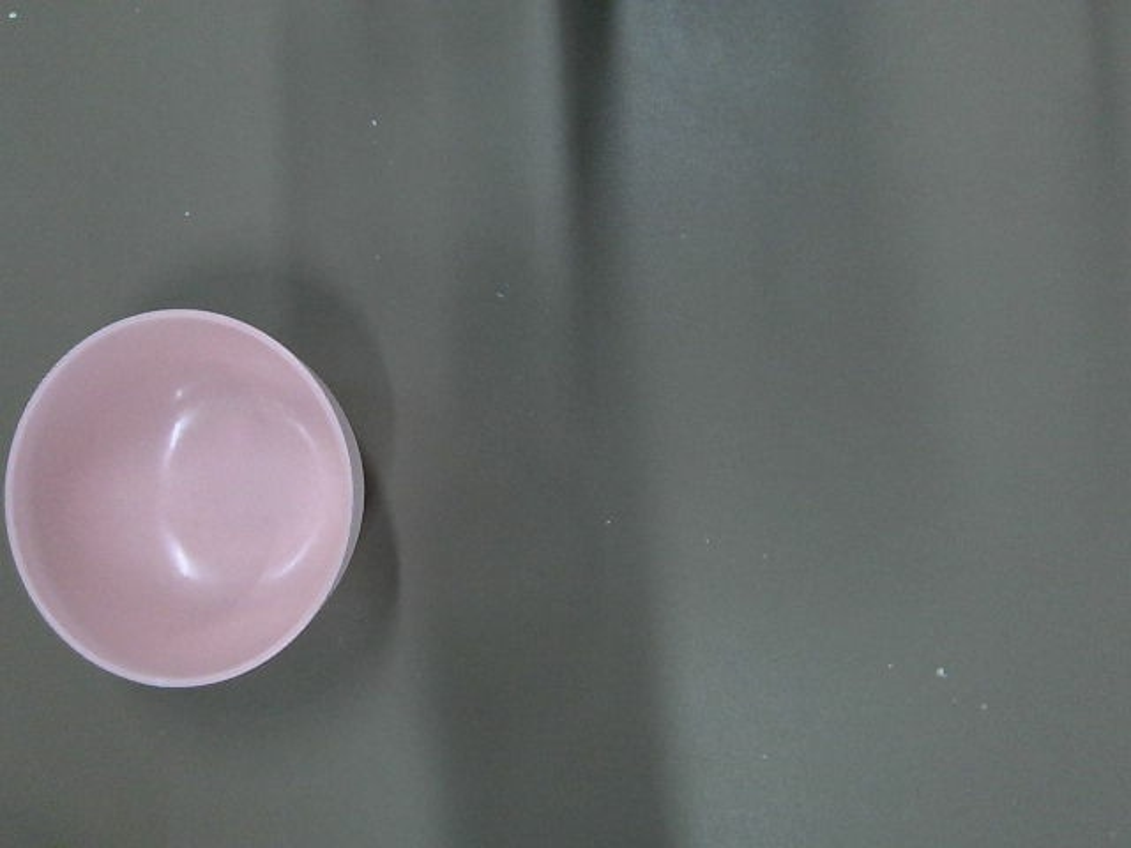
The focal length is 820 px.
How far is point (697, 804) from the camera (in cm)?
32.1
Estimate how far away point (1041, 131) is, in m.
0.310
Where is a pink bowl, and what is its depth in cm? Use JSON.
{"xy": [179, 497], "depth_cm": 34.6}
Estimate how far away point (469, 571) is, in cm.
33.6
